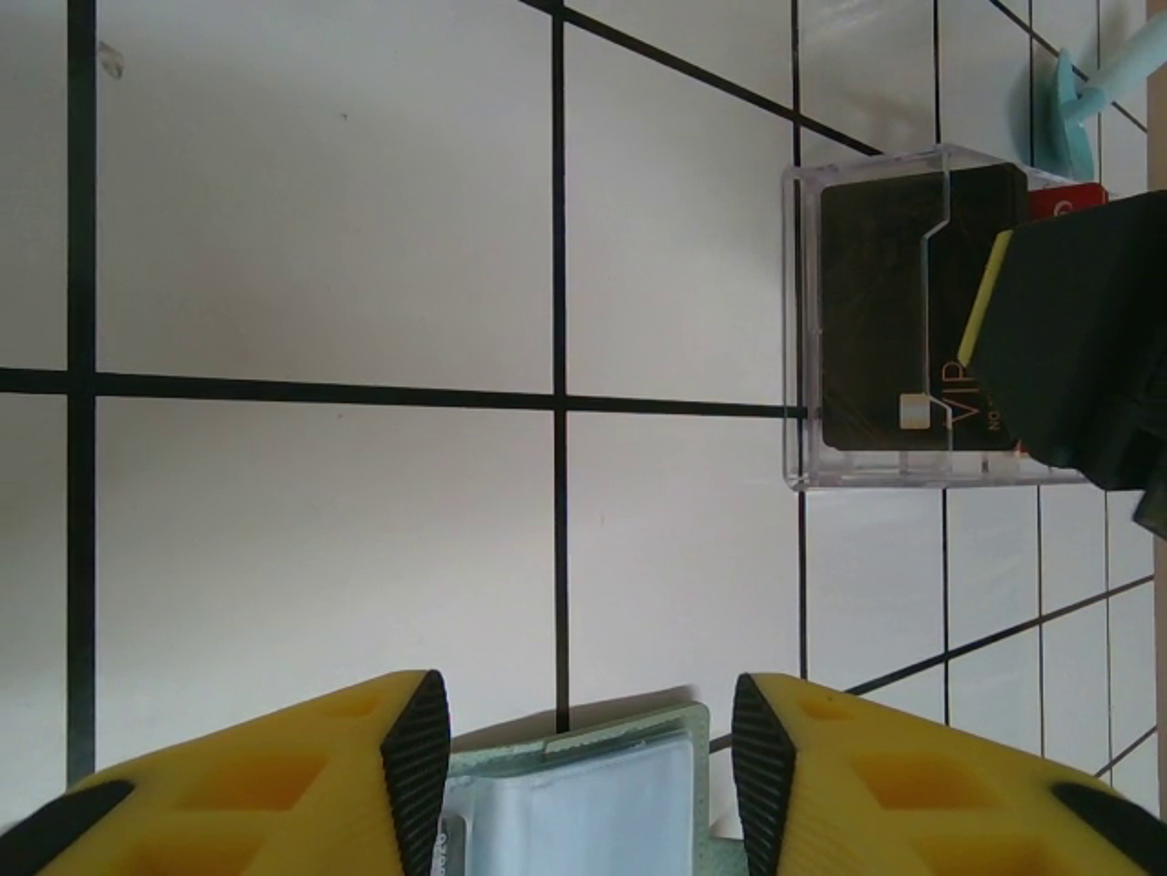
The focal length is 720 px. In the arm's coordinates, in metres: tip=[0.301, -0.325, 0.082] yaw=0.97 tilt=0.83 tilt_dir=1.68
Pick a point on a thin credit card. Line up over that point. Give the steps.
Thin credit card: pixel (898, 291)
Going straight down, the gripper lands at: (366, 618)
Error right in the picture ≈ 0.150 m
Error up in the picture ≈ 0.086 m
Picture right, in the arm's axes = (cos(yaw), sin(yaw)) = (cos(0.97), sin(0.97)) = (0.565, 0.825)
Picture up, in the arm's axes = (-sin(yaw), cos(yaw)) = (-0.825, 0.565)
Move = error right × picture right + error up × picture up = 0.150 × (0.565, 0.825) + 0.086 × (-0.825, 0.565) = (0.014, 0.172) m
Goal = tip + move = (0.301, -0.325) + (0.014, 0.172) = (0.315, -0.153) m
Length of the move = √(0.014² + 0.172²) = 0.173 m
Lined up to begin with (within 0.02 m)? 0.173 ≥ 0.02, so no
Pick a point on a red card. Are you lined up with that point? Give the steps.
Red card: pixel (1043, 199)
Going straight down, the gripper lands at: (366, 618)
Error right in the picture ≈ 0.187 m
Error up in the picture ≈ 0.114 m
Picture right, in the arm's axes = (cos(yaw), sin(yaw)) = (cos(0.97), sin(0.97)) = (0.565, 0.825)
Picture up, in the arm's axes = (-sin(yaw), cos(yaw)) = (-0.825, 0.565)
Move = error right × picture right + error up × picture up = 0.187 × (0.565, 0.825) + 0.114 × (-0.825, 0.565) = (0.012, 0.219) m
Goal = tip + move = (0.301, -0.325) + (0.012, 0.219) = (0.313, -0.106) m
Length of the move = √(0.012² + 0.219²) = 0.219 m
Lined up (within 0.02 m)? 0.219 ≥ 0.02, so no
